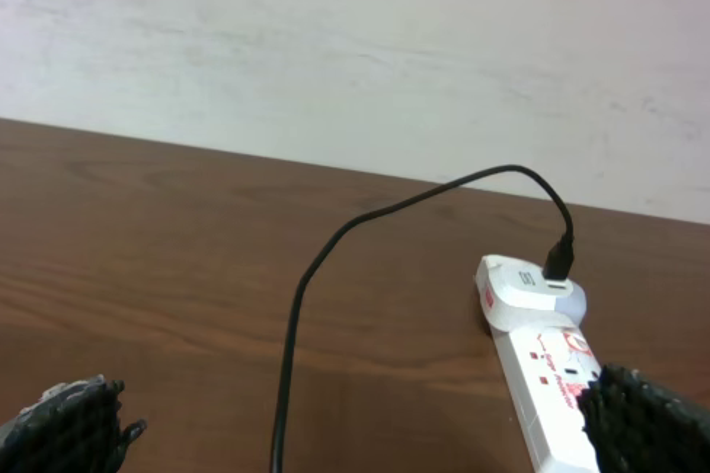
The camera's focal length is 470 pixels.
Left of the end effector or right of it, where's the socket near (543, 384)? Right
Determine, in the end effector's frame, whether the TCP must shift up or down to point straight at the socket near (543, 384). Down
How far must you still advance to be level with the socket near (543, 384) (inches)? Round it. 6 in
